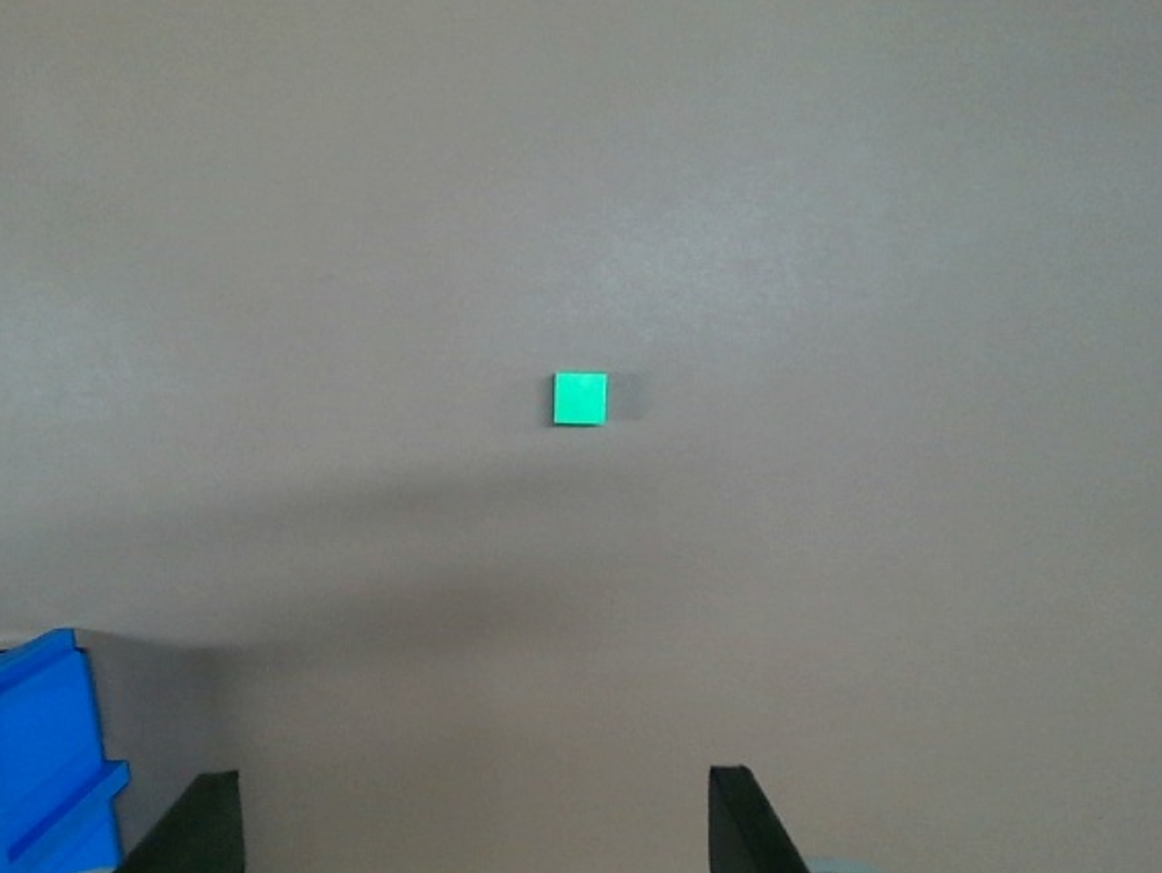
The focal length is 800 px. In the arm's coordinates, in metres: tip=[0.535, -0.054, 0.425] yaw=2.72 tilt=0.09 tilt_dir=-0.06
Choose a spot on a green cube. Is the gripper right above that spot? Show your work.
Green cube: pixel (579, 389)
Spot straight below the gripper: (557, 488)
Offset right in the image ≈ 0.017 m
Offset up in the image ≈ 0.073 m
Image right, in the arm's axes = (cos(yaw), sin(yaw)) = (cos(2.72), sin(2.72)) = (-0.912, 0.409)
Image up, in the arm's axes = (-sin(yaw), cos(yaw)) = (-0.409, -0.912)
Move = offset right * image right + offset up * image up = 0.017 * (-0.912, 0.409) + 0.073 * (-0.409, -0.912) = (-0.045, -0.060) m
Goal = tip + move = (0.535, -0.054) + (-0.045, -0.060) = (0.490, -0.114) m
Distance to move = sqrt((-0.045)^2 + (-0.060)^2) = 0.075 m
Lined up (within 0.02 m)? 0.075 >= 0.02, so no
